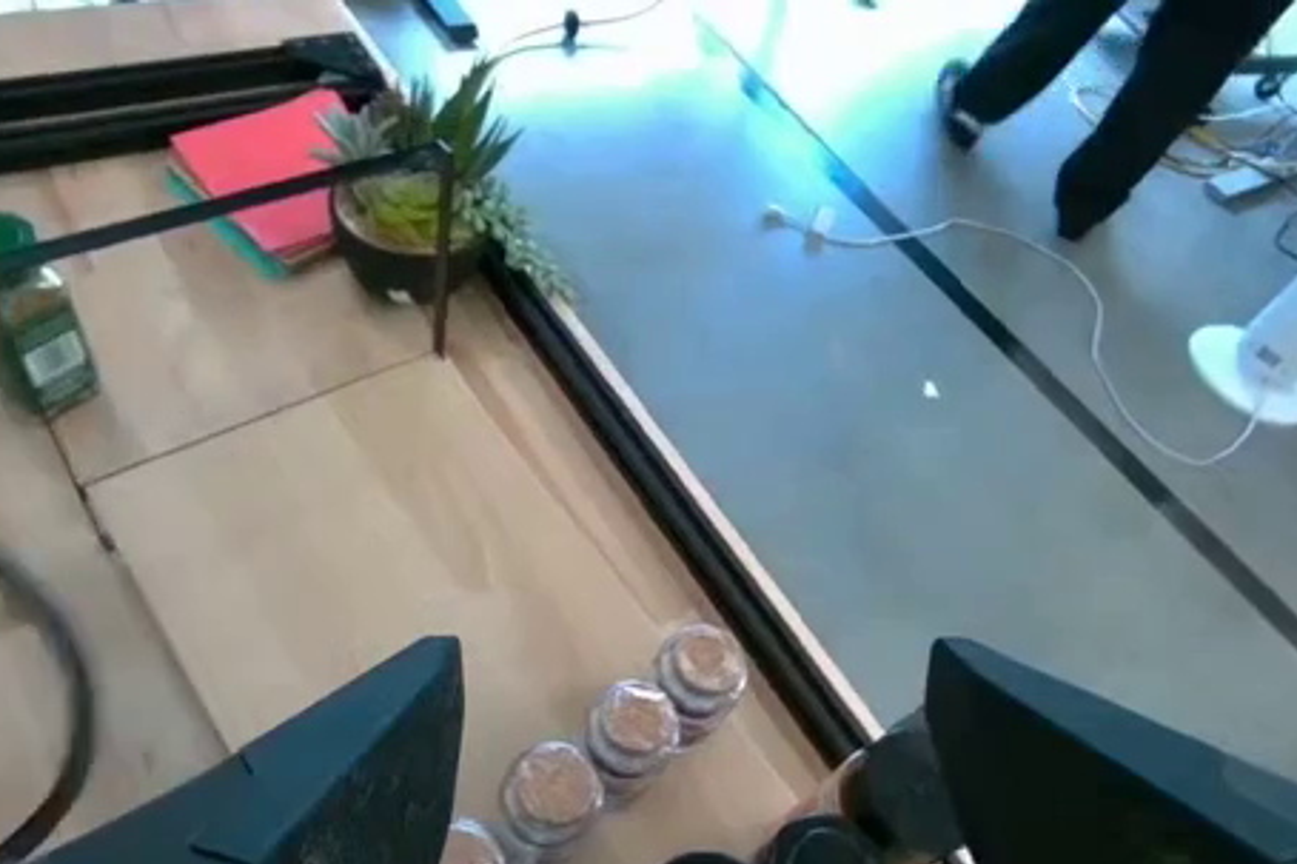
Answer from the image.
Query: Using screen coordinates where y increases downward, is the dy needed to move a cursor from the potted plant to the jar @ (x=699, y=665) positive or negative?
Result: positive
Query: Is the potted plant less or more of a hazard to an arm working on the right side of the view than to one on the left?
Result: less
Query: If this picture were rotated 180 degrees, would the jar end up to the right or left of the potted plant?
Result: left
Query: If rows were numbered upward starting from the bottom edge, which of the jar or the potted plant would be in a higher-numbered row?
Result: the potted plant
